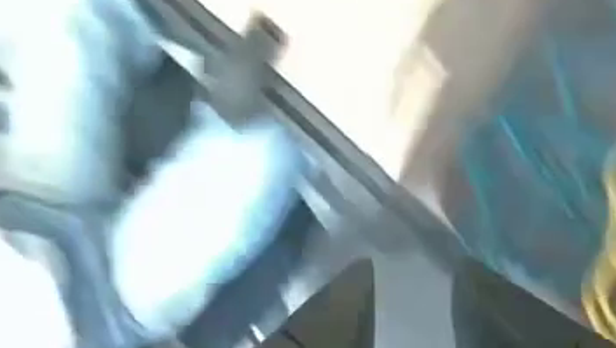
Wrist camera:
- Tell which is farther away: point (562, 95) or point (274, 107).
= point (274, 107)
- What depth does the camera see point (492, 231) at? (Unit: cm) Round it.
= 23
- Tell me the distance from the camera to point (552, 343). (Unit: cm) Round it.
= 7
- Estimate, in the real 3D scene, the distance from point (562, 95) to point (540, 167). (Unit: cm) Round it.
= 3
- distance from point (442, 91) to point (552, 343)? (Unit: cm) Round it.
= 16
